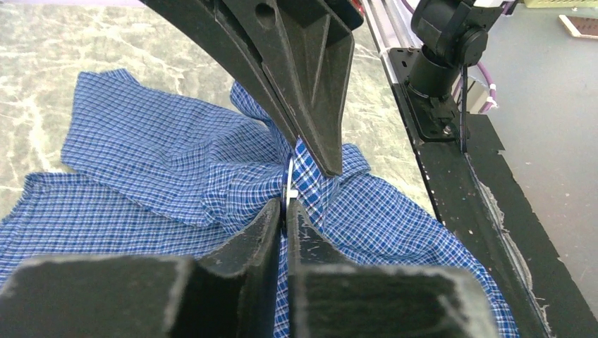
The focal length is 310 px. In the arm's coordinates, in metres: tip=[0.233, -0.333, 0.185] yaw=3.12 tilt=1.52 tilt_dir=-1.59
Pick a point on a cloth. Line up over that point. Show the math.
Cloth: pixel (177, 160)
Where the gripper would land: (287, 295)
Offset right in the picture ≈ -0.132 m
Offset up in the picture ≈ 0.143 m
Picture right, in the arm's axes = (cos(yaw), sin(yaw)) = (cos(3.12), sin(3.12)) = (-1.000, 0.022)
Picture up, in the arm's axes = (-sin(yaw), cos(yaw)) = (-0.022, -1.000)
Move = offset right × picture right + offset up × picture up = -0.132 × (-1.000, 0.022) + 0.143 × (-0.022, -1.000) = (0.129, -0.146) m
New position = tip + move = (0.233, -0.333) + (0.129, -0.146) = (0.362, -0.479) m
Length of the move = √(0.129² + (-0.146)²) = 0.195 m
Lined up before moving (within 0.02 m)? 0.195 ≥ 0.02, so no
